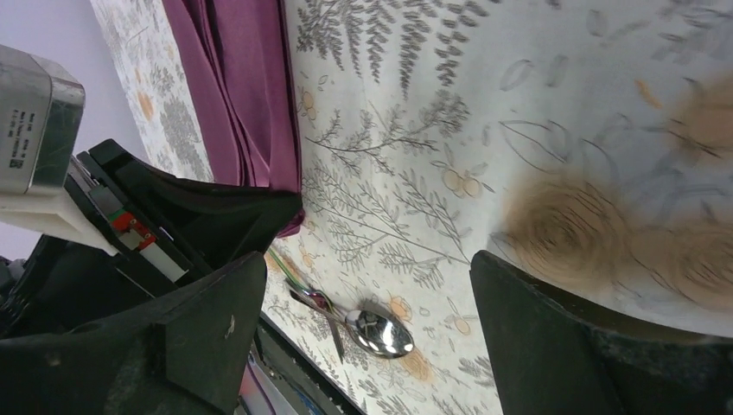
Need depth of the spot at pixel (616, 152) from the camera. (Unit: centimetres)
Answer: Depth: 10.7 cm.
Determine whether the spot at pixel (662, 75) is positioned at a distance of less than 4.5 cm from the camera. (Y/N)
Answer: N
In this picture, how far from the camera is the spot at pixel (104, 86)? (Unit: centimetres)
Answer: Around 64.0 cm.
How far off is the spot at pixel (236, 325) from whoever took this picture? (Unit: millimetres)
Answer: 115 mm from the camera.
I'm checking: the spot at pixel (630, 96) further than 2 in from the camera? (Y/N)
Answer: Y
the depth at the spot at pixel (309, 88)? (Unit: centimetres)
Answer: About 21.2 cm from the camera.
